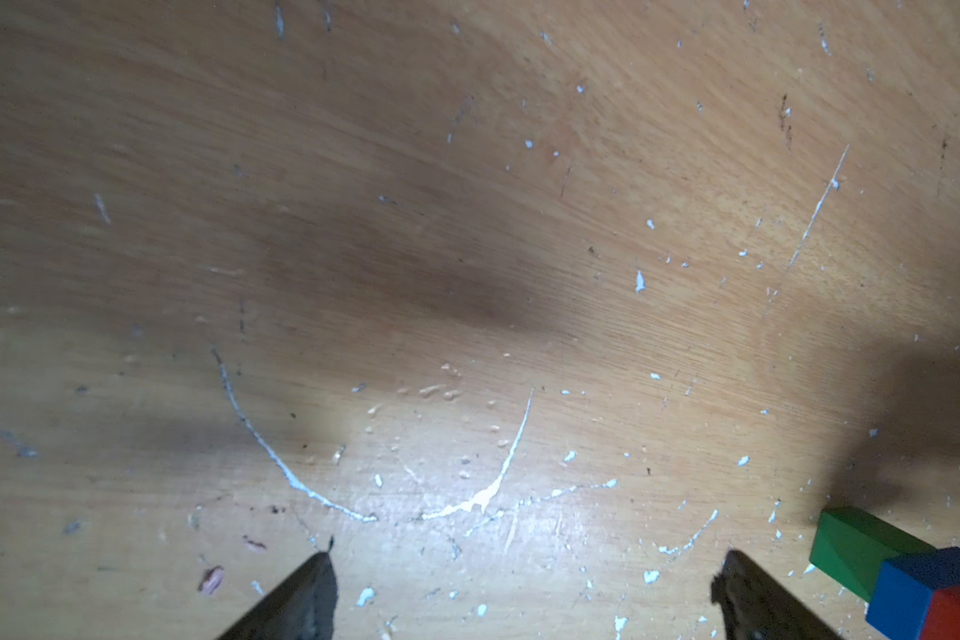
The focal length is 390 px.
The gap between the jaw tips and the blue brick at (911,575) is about 21 centimetres.
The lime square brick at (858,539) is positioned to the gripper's right.
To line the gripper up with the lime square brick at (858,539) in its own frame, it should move 18 centimetres right and 9 centimetres down.
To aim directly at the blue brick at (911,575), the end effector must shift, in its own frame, down.
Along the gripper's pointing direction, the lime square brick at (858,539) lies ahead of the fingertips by 8 centimetres.
